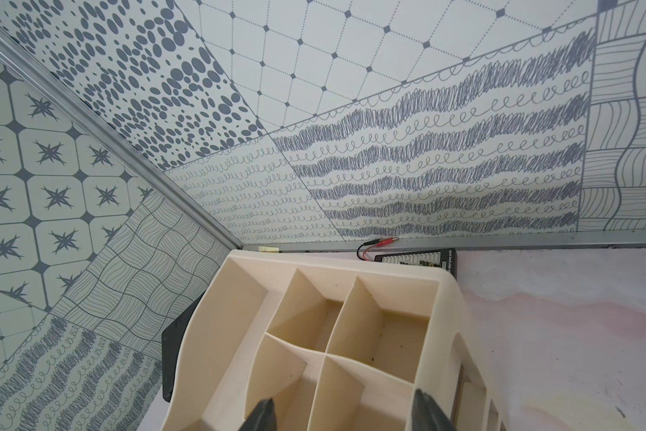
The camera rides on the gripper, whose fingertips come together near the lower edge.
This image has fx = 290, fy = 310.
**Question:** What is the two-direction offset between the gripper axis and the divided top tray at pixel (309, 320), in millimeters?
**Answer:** It's 26 millimeters to the left and 58 millimeters down in the gripper's frame.

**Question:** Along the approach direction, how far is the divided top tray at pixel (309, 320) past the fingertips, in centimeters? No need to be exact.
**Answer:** Looks like 12 centimeters.

